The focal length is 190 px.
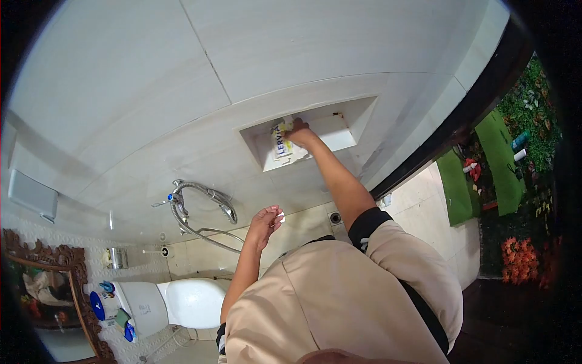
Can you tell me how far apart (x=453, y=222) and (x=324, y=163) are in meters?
1.753

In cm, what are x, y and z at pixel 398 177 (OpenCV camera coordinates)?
(57.3, -4.5, 79.5)

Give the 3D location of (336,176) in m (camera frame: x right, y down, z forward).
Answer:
(0.116, -0.021, 0.397)

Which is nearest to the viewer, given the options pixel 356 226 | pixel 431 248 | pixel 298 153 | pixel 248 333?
pixel 431 248

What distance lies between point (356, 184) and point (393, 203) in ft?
3.880

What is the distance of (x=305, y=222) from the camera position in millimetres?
1424

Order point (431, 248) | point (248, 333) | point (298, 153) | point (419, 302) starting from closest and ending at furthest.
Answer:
1. point (419, 302)
2. point (431, 248)
3. point (248, 333)
4. point (298, 153)

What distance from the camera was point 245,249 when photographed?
1.371ft

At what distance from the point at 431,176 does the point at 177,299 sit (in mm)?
2291

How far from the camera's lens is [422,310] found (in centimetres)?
11.4

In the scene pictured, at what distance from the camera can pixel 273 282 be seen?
0.293 metres

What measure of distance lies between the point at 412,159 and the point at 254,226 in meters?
0.661

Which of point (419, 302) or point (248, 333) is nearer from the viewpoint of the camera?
point (419, 302)

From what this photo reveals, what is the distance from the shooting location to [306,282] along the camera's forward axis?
0.826 ft

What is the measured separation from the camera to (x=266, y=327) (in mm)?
201

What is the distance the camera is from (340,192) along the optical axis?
1.302 ft

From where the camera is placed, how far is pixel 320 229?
1422 millimetres

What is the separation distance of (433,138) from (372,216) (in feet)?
1.295

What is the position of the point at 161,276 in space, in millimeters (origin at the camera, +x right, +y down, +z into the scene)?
(-1147, 846, 1322)

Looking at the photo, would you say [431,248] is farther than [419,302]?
Yes

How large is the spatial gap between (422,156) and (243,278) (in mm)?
734

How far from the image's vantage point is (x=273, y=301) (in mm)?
247

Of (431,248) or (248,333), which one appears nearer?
(431,248)
